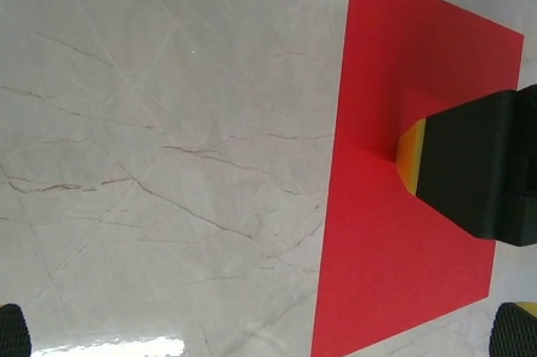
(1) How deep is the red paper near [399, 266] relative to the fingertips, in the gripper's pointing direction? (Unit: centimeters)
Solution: 14.1
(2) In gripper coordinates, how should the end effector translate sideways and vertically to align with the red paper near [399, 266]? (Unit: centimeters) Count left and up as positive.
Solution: -8.1, -10.4
